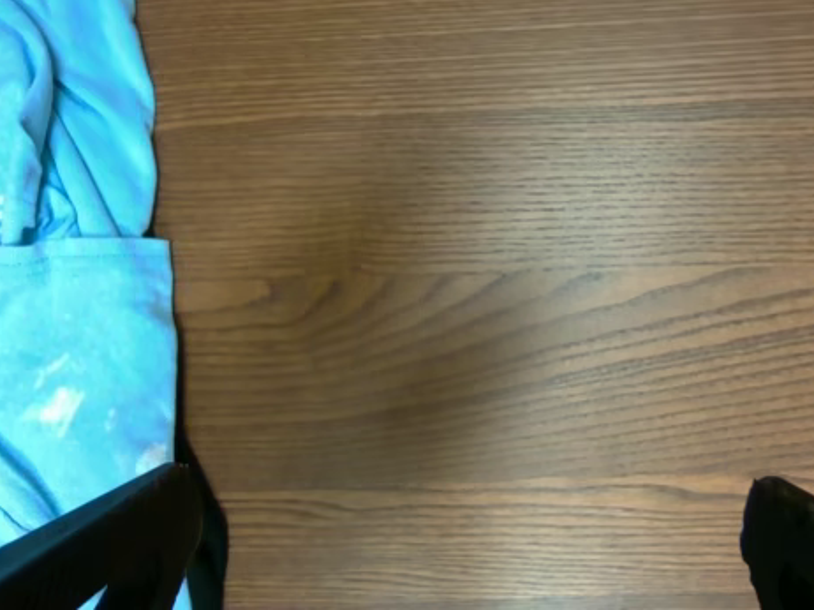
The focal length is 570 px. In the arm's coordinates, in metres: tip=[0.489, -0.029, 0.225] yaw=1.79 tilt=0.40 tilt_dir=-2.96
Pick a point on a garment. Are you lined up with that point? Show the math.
Garment: at (41, 277)
Where the gripper would land: (469, 329)
Gap right in the picture ≈ -0.220 m
Gap up in the picture ≈ 0.030 m
Picture right, in the arm's axes = (cos(yaw), sin(yaw)) = (cos(1.79), sin(1.79)) = (-0.217, 0.976)
Picture up, in the arm's axes = (-sin(yaw), cos(yaw)) = (-0.976, -0.217)
Move = gap right × picture right + gap up × picture up = -0.220 × (-0.217, 0.976) + 0.030 × (-0.976, -0.217) = (0.018, -0.221) m
Goal = tip + move = (0.489, -0.029) + (0.018, -0.221) = (0.507, -0.250) m
Length of the move = √(0.018² + (-0.221)²) = 0.222 m
Lined up (within 0.02 m)? 0.222 ≥ 0.02, so no
